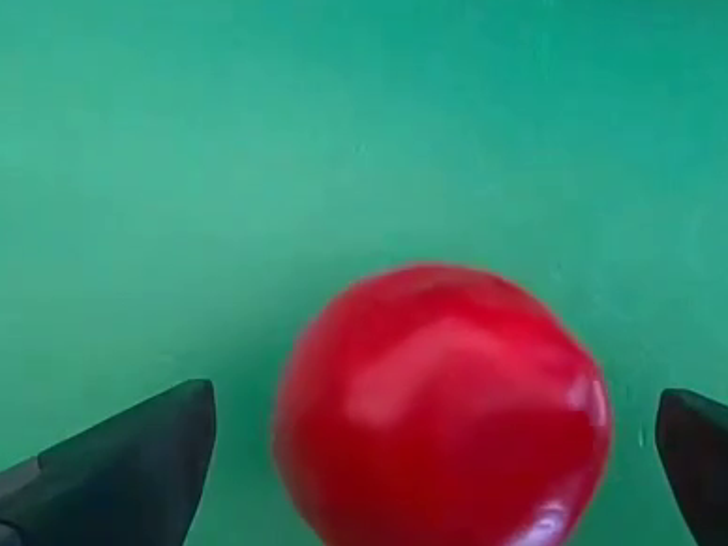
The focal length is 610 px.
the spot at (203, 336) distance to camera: 16 cm.
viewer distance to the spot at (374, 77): 17 cm.
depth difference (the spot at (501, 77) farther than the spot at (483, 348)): 6 cm.
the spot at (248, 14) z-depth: 17 cm.
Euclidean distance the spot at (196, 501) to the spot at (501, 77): 13 cm.
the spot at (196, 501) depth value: 10 cm.
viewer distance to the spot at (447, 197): 17 cm.
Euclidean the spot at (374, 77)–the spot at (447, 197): 4 cm.
